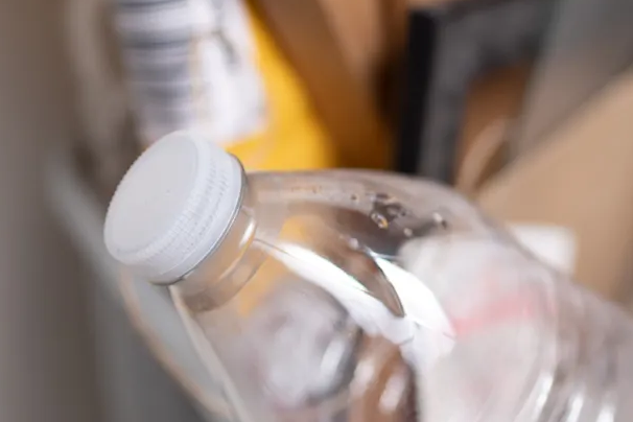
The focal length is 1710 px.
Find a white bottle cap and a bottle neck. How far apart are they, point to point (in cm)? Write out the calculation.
White bottle cap: pixel (173, 207), depth ≈ 33.0 cm
Bottle neck: pixel (227, 260), depth ≈ 34.8 cm
Offset in the image plane ≈ 1.2 cm
Depth offset = 34.8 - 33.0 = 1.8 cm
Total distance = √(offset in the image plane² + depth offset²) = √(1.2² + 1.8²) = 2.2 cm
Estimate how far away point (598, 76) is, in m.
0.52
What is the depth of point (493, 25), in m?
0.48
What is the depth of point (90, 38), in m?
0.52
